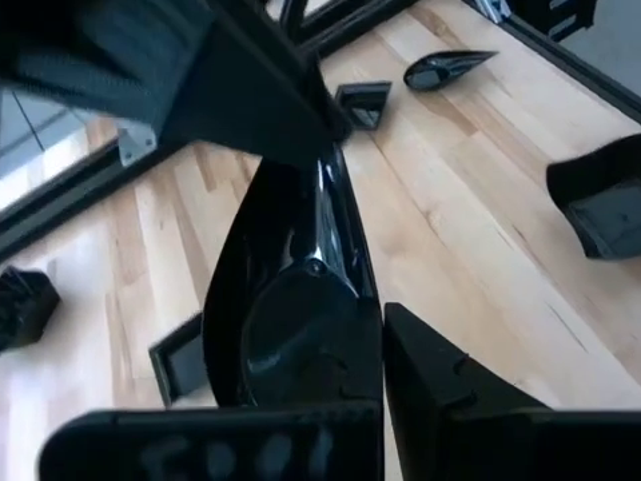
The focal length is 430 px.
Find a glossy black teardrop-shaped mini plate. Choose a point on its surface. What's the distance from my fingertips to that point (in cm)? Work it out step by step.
Where the fingertips would meet: pixel (387, 320), depth ≈ 11.0 cm
Glossy black teardrop-shaped mini plate: pixel (437, 71), depth ≈ 43.7 cm
Ahead = object depth - fingertip depth = 43.7 - 11.0 = 32.7 cm
Right of the fingertips ≈ 8.2 cm
Down from the fingertips ≈ -19.5 cm
Straight-line distance = √(ahead² + right² + down²) = √(32.7² + 8.2² + (-19.5)²) = 38.9 cm
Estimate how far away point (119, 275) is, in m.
0.460
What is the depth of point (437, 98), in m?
0.434
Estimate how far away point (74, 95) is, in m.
0.098
